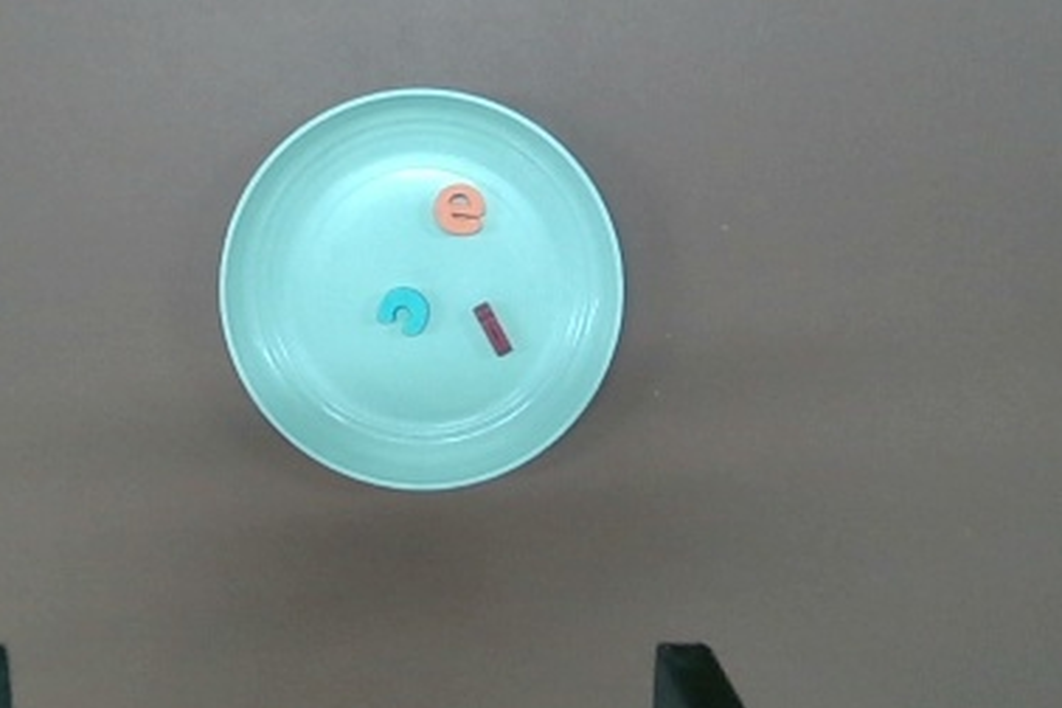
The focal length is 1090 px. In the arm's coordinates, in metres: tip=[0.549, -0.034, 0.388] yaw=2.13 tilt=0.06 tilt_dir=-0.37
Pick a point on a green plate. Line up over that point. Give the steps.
Green plate: at (391, 405)
Going straight down, the gripper lands at: (425, 282)
Gap right in the image ≈ -0.018 m
Gap up in the image ≈ -0.063 m
Image right, in the arm's axes = (cos(yaw), sin(yaw)) = (cos(2.13), sin(2.13)) = (-0.531, 0.848)
Image up, in the arm's axes = (-sin(yaw), cos(yaw)) = (-0.848, -0.531)
Move = gap right * image right + gap up * image up = -0.018 * (-0.531, 0.848) + (-0.063) * (-0.848, -0.531) = (0.063, 0.018) m
New position = tip + move = (0.549, -0.034) + (0.063, 0.018) = (0.612, -0.016) m
Length of the move = sqrt(0.063^2 + 0.018^2) = 0.066 m
Lined up to begin with (within 0.02 m)? 0.066 >= 0.02, so no
